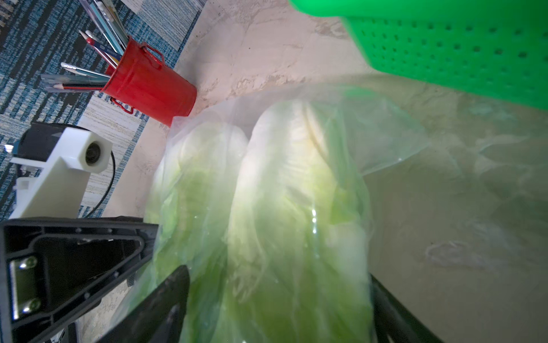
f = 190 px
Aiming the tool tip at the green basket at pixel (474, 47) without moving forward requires 0.09 m right and 0.10 m up.
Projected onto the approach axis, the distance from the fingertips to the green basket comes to 0.04 m.
